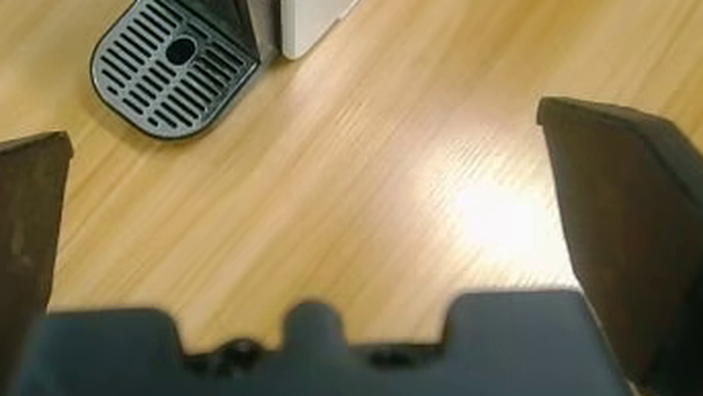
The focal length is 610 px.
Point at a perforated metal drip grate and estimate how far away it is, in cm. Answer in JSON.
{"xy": [167, 68], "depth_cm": 36.0}
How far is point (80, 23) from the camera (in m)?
0.389
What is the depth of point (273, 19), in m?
0.319
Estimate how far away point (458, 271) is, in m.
0.364
